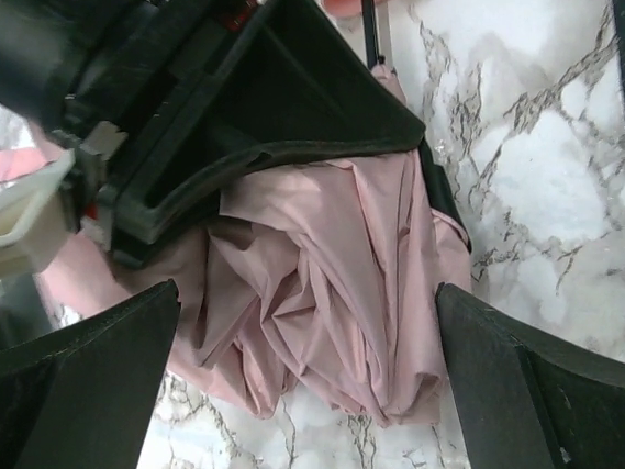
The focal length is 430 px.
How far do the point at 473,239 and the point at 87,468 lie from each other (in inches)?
6.21

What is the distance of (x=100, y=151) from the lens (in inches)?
4.16

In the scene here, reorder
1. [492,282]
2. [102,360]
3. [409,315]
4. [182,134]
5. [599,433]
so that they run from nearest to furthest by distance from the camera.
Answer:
[599,433]
[102,360]
[182,134]
[409,315]
[492,282]

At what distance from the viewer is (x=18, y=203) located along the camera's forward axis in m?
0.113

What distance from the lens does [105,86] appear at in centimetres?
11.4

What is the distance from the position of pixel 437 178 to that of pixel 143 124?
0.355 ft

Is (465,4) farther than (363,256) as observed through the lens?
Yes

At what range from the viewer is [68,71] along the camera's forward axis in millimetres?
125

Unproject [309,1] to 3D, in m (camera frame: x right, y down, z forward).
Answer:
(-0.001, -0.082, 0.152)

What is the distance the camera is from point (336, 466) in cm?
19.1

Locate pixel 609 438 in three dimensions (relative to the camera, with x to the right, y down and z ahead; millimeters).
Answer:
(42, 29, 59)

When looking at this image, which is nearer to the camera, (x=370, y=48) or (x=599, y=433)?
(x=599, y=433)

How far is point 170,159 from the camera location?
119 mm

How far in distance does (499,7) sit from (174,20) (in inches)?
6.15

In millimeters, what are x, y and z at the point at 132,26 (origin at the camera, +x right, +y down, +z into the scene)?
(-54, -62, 131)

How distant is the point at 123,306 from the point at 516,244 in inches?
5.88

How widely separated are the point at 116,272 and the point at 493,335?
0.134 meters

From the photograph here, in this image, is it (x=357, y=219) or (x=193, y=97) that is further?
(x=357, y=219)

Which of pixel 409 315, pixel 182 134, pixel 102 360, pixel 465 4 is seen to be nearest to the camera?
pixel 102 360

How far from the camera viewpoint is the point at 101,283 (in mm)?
169

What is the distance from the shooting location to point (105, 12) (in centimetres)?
12.7

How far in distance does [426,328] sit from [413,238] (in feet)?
0.109

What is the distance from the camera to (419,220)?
0.158 meters
